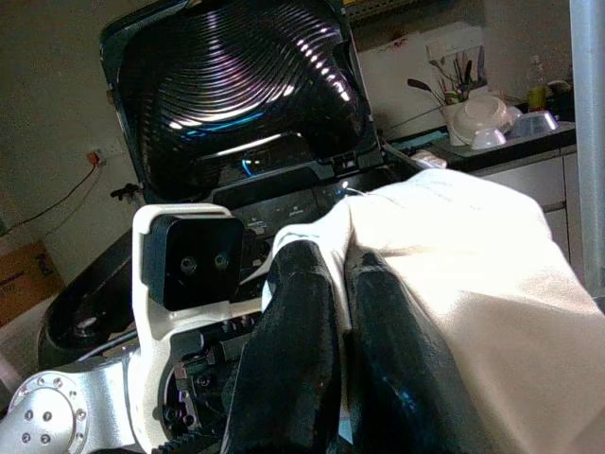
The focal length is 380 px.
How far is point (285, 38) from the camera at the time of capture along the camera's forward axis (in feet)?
2.21

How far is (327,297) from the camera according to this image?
0.07 metres

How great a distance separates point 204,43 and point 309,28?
0.627 feet

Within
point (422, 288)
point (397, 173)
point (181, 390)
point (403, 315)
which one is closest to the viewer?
point (403, 315)

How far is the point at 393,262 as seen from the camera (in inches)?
3.82

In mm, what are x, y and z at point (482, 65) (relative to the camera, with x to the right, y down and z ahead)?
(593, -513, 1254)

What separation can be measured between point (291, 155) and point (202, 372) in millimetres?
606

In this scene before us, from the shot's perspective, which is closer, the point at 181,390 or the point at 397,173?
the point at 181,390

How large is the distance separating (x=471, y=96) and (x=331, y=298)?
1409 mm

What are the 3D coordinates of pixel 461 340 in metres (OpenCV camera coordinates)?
(0.035, 0.026, 0.083)

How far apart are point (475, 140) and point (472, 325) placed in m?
0.99

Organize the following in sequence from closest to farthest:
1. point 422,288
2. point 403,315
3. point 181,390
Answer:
point 403,315, point 422,288, point 181,390

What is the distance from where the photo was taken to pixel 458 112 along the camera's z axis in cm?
102.6

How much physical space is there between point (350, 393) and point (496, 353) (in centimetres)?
3.6

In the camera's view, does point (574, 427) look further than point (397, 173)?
No

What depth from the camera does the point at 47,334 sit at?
521 millimetres

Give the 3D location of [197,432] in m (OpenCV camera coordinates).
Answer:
(-0.039, 0.078, 0.141)

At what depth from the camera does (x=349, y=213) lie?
107 millimetres

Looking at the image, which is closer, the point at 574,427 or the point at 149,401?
the point at 574,427

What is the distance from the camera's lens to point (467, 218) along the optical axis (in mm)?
106

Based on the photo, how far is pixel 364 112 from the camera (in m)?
0.70

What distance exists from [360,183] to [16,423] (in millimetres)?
610

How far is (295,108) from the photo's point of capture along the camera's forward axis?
2.283ft
